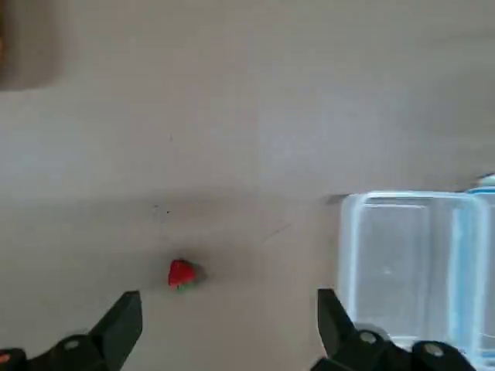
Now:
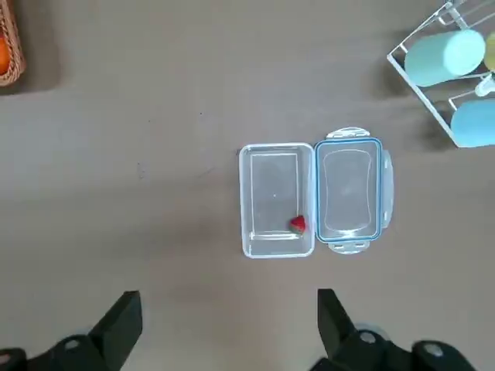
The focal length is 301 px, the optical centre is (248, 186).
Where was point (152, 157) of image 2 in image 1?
[192, 202]
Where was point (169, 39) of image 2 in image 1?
[233, 18]
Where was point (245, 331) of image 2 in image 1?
out of view
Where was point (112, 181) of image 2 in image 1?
[124, 238]
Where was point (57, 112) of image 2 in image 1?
[45, 125]
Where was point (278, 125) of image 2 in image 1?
[400, 159]
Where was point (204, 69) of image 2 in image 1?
[286, 65]
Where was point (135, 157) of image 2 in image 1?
[165, 201]
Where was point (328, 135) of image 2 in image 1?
[482, 179]
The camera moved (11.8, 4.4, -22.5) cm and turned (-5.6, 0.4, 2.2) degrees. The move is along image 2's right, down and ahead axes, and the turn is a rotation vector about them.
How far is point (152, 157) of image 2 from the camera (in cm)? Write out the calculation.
Same point in image 1: (192, 202)
Lens distortion: small
With the camera's turn undone = (192, 202) rotated by (5.6, -0.4, -2.2) degrees = (190, 175)
Shift in x = 190 - 152 = 38 px
Pixels from centre = 190 - 248 = -58 px
Depth = (focal length · move right - pixels from centre · move ahead) / shift = (301 · 11.8 - (-58) · (-22.5)) / 38 = (3551.8 - 1305) / 38 = 2246.8 / 38 = 59.1 cm
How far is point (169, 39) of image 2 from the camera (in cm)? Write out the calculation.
Same point in image 1: (233, 18)
Lens distortion: small
With the camera's turn undone = (233, 18) rotated by (5.6, -0.4, -2.2) degrees = (222, -22)
Shift in y = -22 - 39 = -61 px
Pixels from centre = -22 - 186 = -208 px
Depth = (focal length · move down - pixels from centre · move ahead) / shift = (301 · 4.4 - (-208) · (-22.5)) / (-61) = (1324.4 - 4680) / (-61) = -3355.6 / (-61) = 55.0 cm
